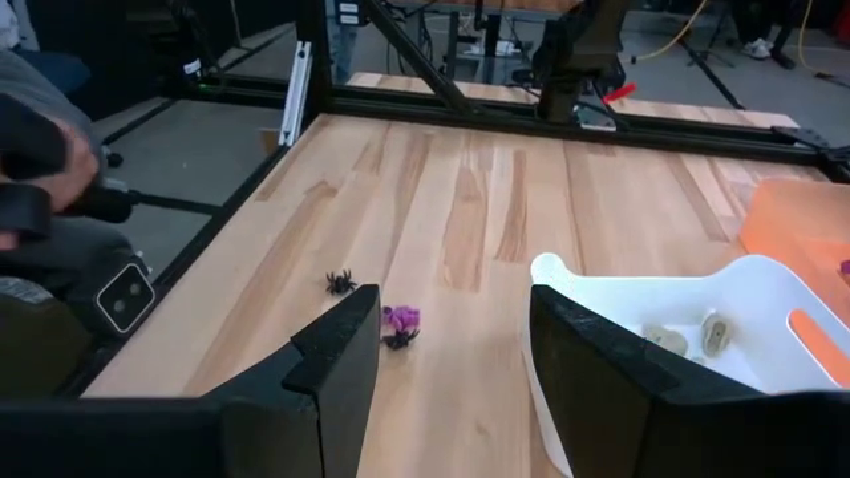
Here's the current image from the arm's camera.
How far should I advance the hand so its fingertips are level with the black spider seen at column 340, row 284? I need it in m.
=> 0.258 meters or so.
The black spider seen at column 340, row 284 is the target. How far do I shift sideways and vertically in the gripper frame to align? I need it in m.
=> Shift 0.086 meters to the left and 0.123 meters down.
